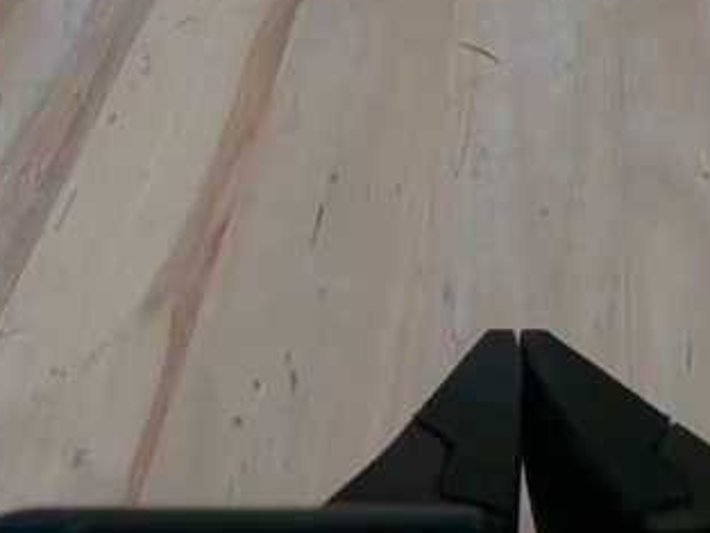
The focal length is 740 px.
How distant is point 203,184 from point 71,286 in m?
0.038

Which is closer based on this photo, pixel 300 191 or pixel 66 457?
pixel 66 457

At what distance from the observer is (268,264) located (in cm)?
17.2

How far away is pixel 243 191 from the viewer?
18.5 centimetres

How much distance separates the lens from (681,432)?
0.069m

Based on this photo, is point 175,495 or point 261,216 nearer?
point 175,495

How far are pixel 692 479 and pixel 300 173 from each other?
138 millimetres

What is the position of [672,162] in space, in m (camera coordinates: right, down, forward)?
(0.075, -0.024, 0.164)

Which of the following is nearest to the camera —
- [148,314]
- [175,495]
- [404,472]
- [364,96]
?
[404,472]

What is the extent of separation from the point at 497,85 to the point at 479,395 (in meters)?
0.127

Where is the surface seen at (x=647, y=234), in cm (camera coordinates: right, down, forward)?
(6.5, -0.7, 15.6)

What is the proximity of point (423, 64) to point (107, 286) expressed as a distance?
9.7 centimetres

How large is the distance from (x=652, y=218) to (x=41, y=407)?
13.8 cm

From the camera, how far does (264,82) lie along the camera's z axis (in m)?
0.204

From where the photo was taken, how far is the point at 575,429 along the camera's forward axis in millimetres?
71

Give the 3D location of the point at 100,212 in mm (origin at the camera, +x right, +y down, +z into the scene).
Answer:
(-62, -14, 190)

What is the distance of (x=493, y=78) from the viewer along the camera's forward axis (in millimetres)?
189

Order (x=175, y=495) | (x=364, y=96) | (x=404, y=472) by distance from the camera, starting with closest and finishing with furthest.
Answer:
(x=404, y=472) → (x=175, y=495) → (x=364, y=96)

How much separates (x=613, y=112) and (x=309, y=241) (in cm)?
8.1

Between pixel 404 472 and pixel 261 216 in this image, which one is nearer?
pixel 404 472

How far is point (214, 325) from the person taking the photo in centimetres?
16.6

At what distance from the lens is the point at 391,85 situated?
195mm

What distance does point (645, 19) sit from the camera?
0.624ft
